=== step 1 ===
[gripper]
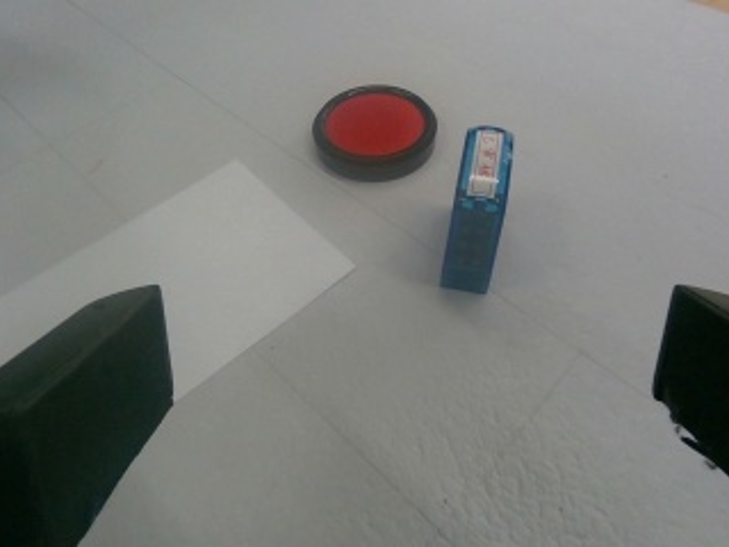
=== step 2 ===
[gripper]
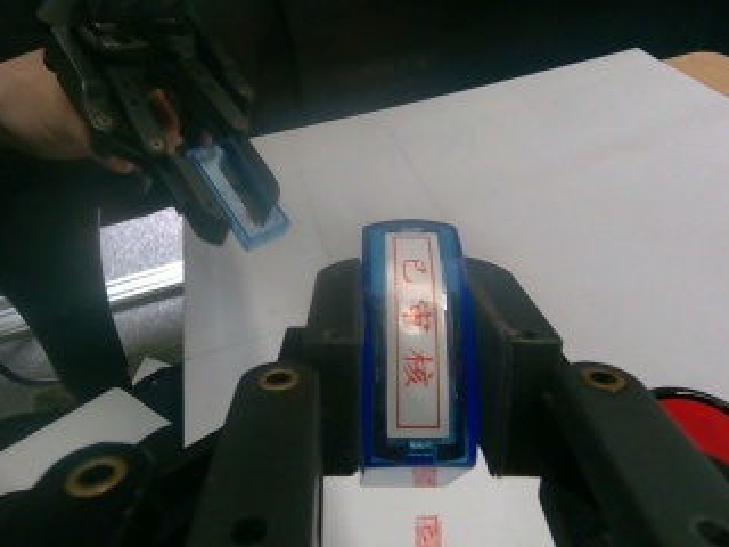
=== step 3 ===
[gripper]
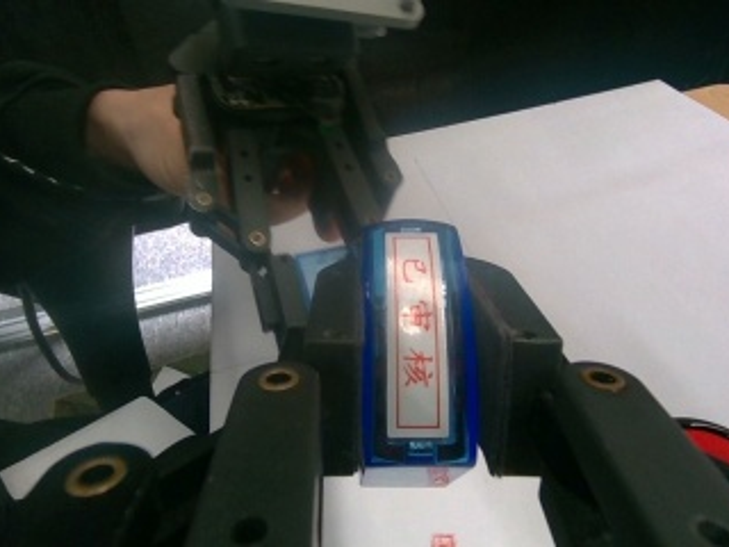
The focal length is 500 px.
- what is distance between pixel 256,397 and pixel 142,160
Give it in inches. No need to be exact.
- Somewhere around 8 in.
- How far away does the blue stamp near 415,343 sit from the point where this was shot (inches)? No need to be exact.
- Somewhere near 3 in.
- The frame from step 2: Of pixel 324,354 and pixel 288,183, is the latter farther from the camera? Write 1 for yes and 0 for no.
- 1
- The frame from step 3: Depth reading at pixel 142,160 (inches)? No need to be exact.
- It's 10 in away.
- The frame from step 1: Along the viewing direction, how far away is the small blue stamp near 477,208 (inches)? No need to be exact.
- Roughly 7 in.
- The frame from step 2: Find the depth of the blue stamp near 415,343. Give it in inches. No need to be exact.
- Looks like 3 in.
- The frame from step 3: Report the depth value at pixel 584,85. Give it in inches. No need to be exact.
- It's 49 in away.
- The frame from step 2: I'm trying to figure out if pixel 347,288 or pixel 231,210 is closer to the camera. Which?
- Pixel 347,288 is the nearer one.
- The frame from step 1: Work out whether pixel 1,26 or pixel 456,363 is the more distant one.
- It would be pixel 1,26.
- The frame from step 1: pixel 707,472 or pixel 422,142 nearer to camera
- Pixel 707,472 is the nearer one.
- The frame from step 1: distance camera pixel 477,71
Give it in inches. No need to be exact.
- Depth: 13 in.
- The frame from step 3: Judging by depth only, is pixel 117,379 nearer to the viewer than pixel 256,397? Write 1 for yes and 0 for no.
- 0
